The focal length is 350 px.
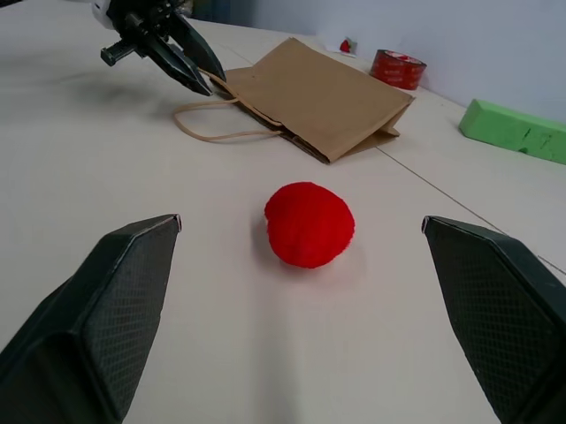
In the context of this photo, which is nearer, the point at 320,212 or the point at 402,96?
the point at 320,212

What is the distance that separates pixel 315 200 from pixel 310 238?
0.078ft

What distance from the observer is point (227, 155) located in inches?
12.39

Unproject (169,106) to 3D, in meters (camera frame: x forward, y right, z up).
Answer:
(0.366, -0.115, 0.111)

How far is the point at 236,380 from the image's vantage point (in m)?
0.155

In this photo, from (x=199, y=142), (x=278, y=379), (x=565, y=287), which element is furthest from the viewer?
(x=199, y=142)

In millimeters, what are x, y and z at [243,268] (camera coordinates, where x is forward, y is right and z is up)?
(210, -21, -34)

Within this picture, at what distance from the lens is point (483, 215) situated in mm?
326

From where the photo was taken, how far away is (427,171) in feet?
1.240

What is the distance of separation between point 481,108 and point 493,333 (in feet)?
1.698

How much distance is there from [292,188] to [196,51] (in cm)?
21.4

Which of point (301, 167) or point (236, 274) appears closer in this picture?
point (236, 274)

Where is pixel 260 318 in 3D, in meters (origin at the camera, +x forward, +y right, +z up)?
(0.184, -0.009, -0.056)

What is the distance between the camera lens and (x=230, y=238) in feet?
0.750

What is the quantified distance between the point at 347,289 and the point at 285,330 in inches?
2.01

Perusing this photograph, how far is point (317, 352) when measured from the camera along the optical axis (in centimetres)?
17.4

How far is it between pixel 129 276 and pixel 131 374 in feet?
0.065

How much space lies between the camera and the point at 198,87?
33.2cm

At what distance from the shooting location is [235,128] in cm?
36.1

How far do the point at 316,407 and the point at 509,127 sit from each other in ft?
1.699

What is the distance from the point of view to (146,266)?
76mm

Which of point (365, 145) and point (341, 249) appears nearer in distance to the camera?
point (341, 249)

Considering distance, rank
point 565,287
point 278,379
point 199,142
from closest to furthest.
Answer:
point 565,287
point 278,379
point 199,142
